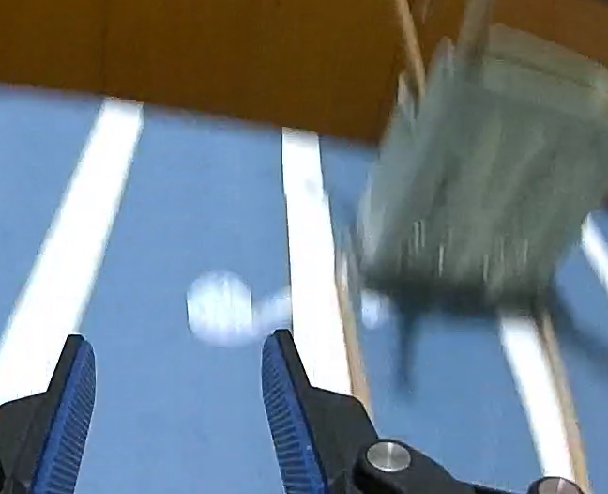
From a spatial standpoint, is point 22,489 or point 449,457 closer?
point 22,489

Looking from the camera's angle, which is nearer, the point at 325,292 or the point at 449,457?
the point at 449,457

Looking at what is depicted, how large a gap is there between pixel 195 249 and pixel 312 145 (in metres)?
0.16

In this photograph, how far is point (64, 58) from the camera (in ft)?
4.53

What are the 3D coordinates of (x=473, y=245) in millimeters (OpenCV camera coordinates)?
(95, 0, 314)

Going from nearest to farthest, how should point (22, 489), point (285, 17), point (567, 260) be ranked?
1. point (22, 489)
2. point (567, 260)
3. point (285, 17)

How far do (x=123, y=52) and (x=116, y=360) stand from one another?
1.33 m

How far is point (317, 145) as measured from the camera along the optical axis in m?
0.44

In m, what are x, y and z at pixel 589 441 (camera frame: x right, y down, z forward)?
(0.167, 0.110, 0.288)

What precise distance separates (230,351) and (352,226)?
0.14m

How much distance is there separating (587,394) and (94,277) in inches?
11.59

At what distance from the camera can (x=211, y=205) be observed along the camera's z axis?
1.161 feet

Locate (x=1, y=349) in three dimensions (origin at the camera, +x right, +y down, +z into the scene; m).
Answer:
(-0.132, 0.048, 0.229)

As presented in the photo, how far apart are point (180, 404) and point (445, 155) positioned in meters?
0.17

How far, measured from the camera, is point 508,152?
0.889 feet

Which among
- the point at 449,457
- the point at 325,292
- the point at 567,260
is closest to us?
the point at 449,457

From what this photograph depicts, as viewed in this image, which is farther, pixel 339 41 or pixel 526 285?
pixel 339 41

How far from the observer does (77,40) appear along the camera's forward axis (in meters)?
1.35

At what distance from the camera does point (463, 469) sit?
255mm

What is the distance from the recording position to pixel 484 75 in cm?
23.9

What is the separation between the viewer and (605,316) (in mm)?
386

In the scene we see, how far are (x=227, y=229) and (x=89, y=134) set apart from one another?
0.12m

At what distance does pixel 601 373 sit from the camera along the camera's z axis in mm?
337
